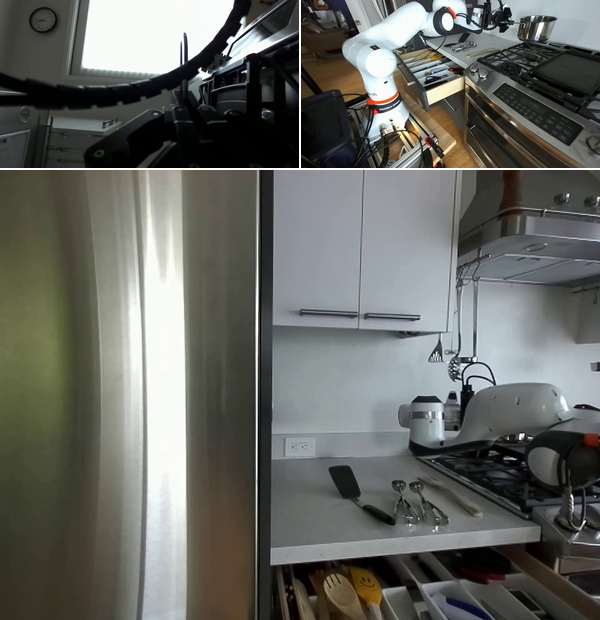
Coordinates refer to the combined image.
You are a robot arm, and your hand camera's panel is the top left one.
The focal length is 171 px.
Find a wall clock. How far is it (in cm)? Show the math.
Pixel: (42, 19)
Edges: (29, 20), (57, 20)
Size in the image = 57 - 29 = 28 px
Physical size ≈ 25.2 cm
Distance from the camera = focal length * physical size / size in the image = 171 * 25.2 / 28 = 153.9 cm
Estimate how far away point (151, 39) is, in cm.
174.1
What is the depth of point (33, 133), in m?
0.73
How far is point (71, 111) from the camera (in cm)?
151.0
